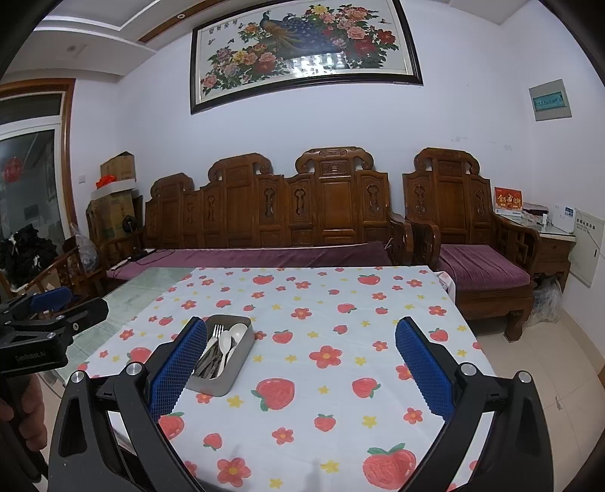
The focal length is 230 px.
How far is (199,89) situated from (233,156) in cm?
74.1

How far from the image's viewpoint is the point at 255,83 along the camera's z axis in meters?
1.381

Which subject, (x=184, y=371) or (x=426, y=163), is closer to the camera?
(x=184, y=371)

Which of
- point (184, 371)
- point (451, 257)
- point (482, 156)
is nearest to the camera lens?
point (184, 371)

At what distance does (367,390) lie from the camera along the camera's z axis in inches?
14.50

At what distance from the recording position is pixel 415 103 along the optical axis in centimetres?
122.0

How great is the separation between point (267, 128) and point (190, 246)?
3.648 ft

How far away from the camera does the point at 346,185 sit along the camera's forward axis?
147.3cm

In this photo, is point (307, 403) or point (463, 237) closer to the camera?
point (307, 403)

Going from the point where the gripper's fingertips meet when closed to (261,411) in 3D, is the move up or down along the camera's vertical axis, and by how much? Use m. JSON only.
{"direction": "down", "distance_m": 0.241}

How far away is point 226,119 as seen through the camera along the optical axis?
152.7 centimetres

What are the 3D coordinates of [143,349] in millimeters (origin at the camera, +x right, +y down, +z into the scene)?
(-433, 257, 492)

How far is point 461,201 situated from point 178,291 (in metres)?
1.726

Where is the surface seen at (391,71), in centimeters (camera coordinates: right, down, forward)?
(63.1, -128.2, 116.1)

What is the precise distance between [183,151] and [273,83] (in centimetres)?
94.3

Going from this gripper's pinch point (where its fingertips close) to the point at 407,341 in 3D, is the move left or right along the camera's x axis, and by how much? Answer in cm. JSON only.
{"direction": "right", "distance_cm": 4.9}

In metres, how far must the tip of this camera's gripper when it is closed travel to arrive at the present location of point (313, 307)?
0.545

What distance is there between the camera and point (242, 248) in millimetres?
1635

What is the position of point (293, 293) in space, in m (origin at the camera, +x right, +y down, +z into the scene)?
(-0.026, 0.125, 0.745)

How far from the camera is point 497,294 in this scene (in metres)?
0.816

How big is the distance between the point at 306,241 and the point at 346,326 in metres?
1.036

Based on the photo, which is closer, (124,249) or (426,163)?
(426,163)

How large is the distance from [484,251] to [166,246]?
2.449 meters

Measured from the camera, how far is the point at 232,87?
55.84 inches

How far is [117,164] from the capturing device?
1.601 metres

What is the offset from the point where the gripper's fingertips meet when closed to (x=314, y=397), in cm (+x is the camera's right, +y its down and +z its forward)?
(2.3, 22.3, 23.7)

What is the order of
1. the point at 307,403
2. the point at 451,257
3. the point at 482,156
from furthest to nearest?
the point at 482,156, the point at 451,257, the point at 307,403
